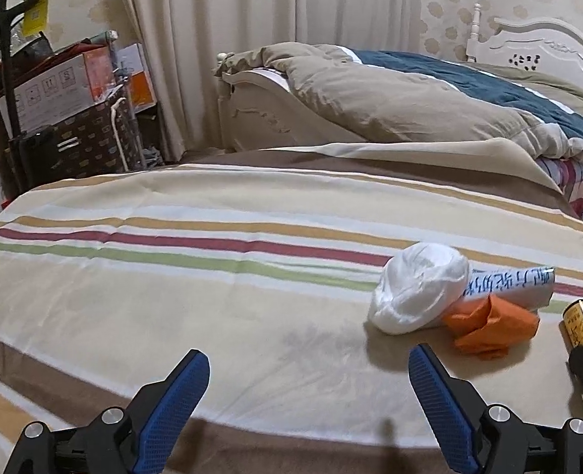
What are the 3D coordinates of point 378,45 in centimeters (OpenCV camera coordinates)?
(60.1, -141.1, 187.0)

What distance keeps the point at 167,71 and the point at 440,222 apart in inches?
68.25

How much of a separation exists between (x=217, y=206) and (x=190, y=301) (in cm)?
10.0

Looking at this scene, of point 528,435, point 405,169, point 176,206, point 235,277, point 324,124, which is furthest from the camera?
point 324,124

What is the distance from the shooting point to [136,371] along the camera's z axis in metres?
0.136

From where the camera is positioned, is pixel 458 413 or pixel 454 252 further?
pixel 454 252

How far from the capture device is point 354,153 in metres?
0.313

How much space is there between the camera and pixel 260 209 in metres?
0.246

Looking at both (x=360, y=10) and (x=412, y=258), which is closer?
(x=412, y=258)

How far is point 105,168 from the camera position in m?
0.835

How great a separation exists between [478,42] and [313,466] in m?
2.807

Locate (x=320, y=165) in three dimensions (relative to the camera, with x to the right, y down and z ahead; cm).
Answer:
(2.8, -7.2, 30.3)

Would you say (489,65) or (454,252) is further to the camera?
(489,65)

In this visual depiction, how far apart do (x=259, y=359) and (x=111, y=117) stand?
979 millimetres

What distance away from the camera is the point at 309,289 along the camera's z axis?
0.179 m

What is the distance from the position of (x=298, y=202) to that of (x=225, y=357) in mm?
144

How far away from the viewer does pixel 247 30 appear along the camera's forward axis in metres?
1.494

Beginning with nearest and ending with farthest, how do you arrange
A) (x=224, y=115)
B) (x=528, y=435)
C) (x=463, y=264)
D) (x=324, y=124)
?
(x=528, y=435)
(x=463, y=264)
(x=324, y=124)
(x=224, y=115)

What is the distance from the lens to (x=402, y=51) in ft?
6.383

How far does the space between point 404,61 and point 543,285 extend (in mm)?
1199

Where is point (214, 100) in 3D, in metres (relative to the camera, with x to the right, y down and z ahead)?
(-0.456, -0.815, 1.672)

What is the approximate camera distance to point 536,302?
12.6 centimetres

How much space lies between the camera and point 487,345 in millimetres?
127
